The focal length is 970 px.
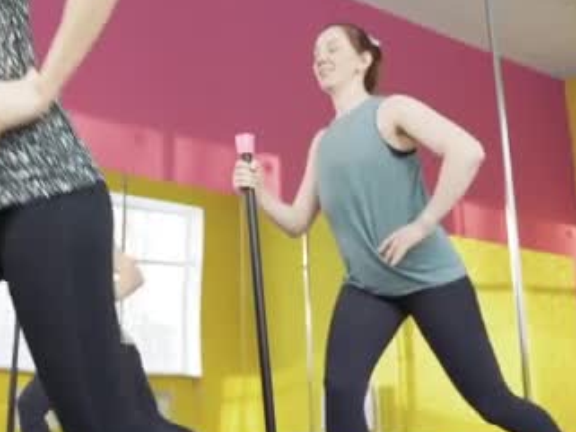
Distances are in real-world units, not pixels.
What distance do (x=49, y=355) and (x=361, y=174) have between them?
1.32 metres

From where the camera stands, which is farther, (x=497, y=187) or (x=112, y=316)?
(x=497, y=187)

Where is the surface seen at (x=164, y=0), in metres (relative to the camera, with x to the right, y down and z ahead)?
(-0.63, -1.10, 4.87)

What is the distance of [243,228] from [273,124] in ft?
2.31

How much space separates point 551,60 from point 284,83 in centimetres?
257

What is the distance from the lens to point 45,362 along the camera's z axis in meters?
1.08

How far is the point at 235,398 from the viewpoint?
15.2 ft

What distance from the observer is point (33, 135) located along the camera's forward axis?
3.51ft

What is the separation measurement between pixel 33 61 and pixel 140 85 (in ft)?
11.8

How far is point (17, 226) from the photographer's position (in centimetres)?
106

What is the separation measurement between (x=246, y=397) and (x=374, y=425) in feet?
2.32

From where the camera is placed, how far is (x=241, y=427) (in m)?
4.58

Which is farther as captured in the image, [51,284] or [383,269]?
[383,269]

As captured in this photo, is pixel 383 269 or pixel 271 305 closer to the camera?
pixel 383 269

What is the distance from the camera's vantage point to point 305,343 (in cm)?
491

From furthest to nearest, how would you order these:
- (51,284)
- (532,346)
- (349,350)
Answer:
(532,346)
(349,350)
(51,284)

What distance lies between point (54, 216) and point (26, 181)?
0.16ft

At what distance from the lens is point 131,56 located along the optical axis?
4653 mm

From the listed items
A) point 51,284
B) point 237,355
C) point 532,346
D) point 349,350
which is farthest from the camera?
point 532,346

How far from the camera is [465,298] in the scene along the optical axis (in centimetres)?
222

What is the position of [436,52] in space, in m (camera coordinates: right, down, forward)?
(0.97, -1.07, 6.42)

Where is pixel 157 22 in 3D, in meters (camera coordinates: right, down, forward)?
(-0.66, -0.98, 4.81)

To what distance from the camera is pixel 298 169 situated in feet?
17.5
